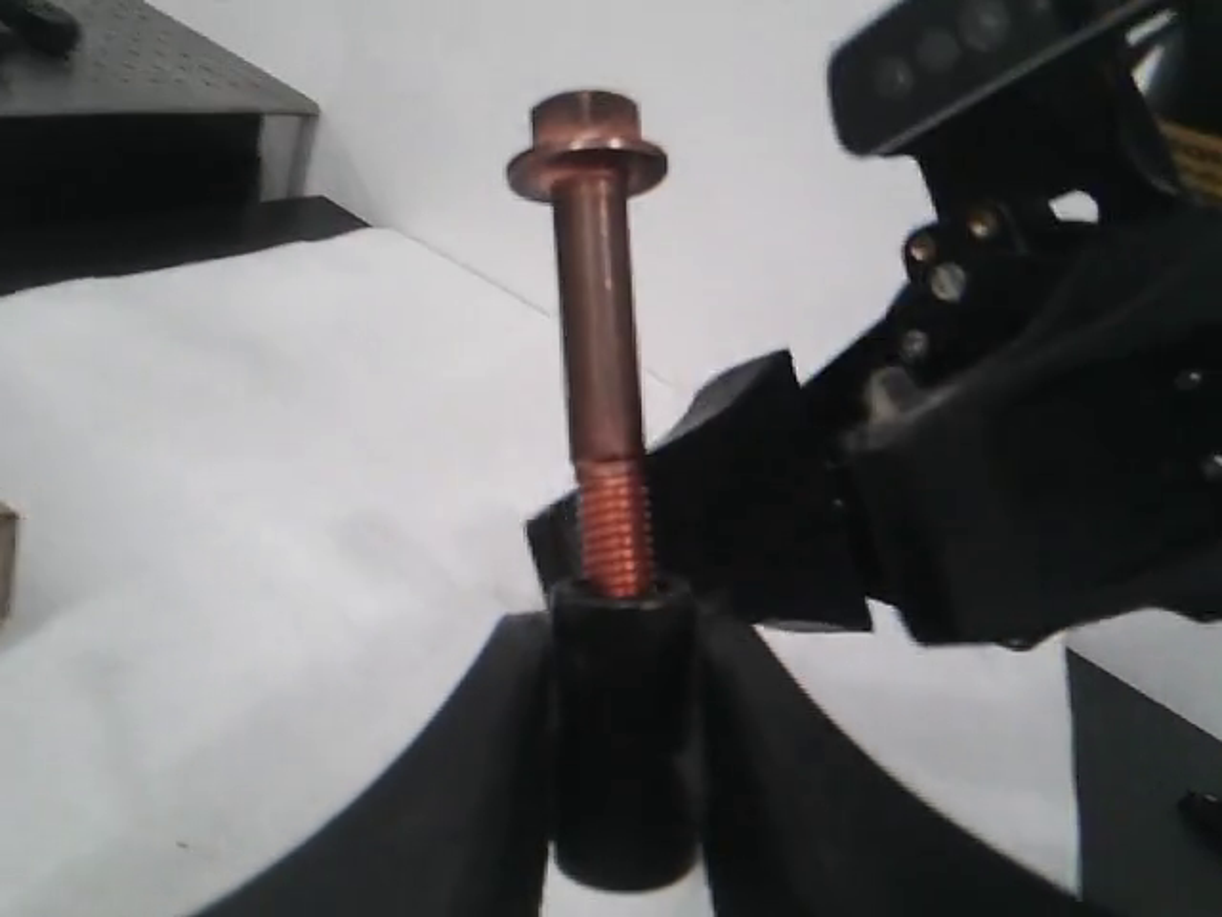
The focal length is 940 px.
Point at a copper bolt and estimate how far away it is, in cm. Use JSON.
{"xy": [587, 163], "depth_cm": 10.8}
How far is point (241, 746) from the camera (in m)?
0.332
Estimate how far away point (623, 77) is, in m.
0.607
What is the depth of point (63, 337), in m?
0.474
